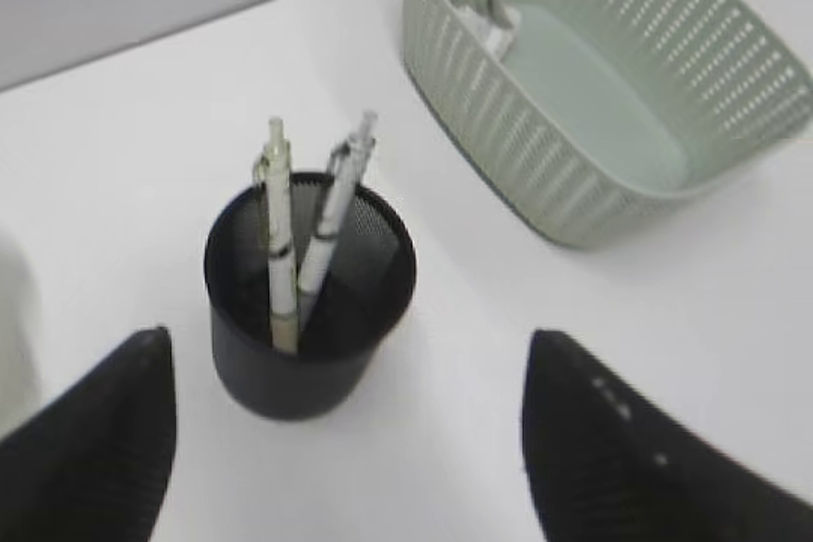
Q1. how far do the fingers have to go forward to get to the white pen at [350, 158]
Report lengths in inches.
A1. Around 7 inches forward.

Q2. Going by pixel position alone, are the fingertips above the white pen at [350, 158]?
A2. No.

